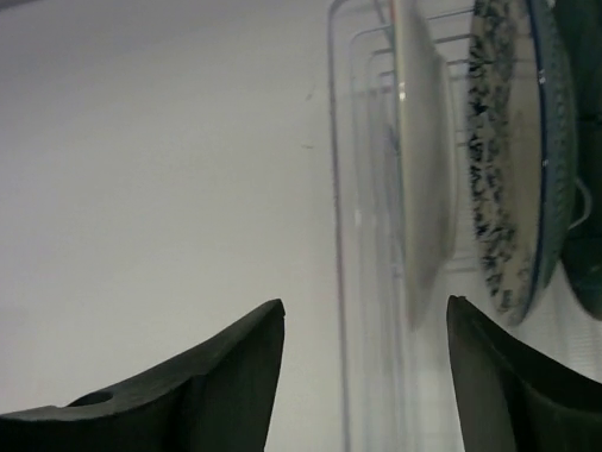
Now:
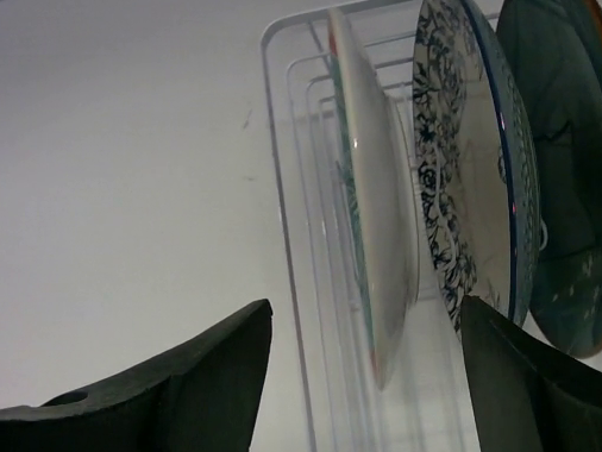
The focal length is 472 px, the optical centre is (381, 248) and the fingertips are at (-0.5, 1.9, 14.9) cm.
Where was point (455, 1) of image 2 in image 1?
out of view
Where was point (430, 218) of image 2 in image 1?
[476, 191]
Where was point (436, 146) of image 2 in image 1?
[486, 120]
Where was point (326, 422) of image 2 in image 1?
[360, 383]
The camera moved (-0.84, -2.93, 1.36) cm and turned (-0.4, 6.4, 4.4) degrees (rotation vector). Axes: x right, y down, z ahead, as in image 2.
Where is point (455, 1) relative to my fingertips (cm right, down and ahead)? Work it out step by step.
Same point in image 1: out of view, so can't triangulate
Depth by eye ~ 20.6 cm
Right of the camera = (x - centre x) * depth / focal length = (455 - 381) * 20.6 / 472 = 3.2 cm
Down from the camera = (y - centre y) * depth / focal length = (1 - 248) * 20.6 / 472 = -10.8 cm
Offset = (right, down, depth) - fingertips = (3.2, -10.8, 20.6) - (-0.5, 1.9, 14.9) = (3.7, -12.7, 5.7) cm
Would closing now pinch that exact spot? no
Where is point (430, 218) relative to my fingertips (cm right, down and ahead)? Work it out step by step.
Same point in image 1: (476, 191)
Lens distortion: small
Without the rotation = (476, 191) rotated by (0.4, -6.4, -4.4) degrees = (418, 184)
Disparity in y = 184 - 218 = -34 px
Pixels from centre = 184 - 248 = -64 px
Depth = (focal length * move down - pixels from centre * move ahead) / disparity = (472 * (-2.93) - (-64) * 1.36) / (-34) = (-1382.96 - (-87.04)) / (-34) = -1295.92 / (-34) = 38.1 cm
Right of the camera = (x - centre x) * depth / focal length = (430 - 381) * 38.1 / 472 = 4.0 cm
Down from the camera = (y - centre y) * depth / focal length = (218 - 248) * 38.1 / 472 = -2.4 cm
Offset = (right, down, depth) - fingertips = (4.0, -2.4, 38.1) - (-0.5, 1.9, 14.9) = (4.5, -4.3, 23.2) cm
Would closing now pinch that exact spot? no
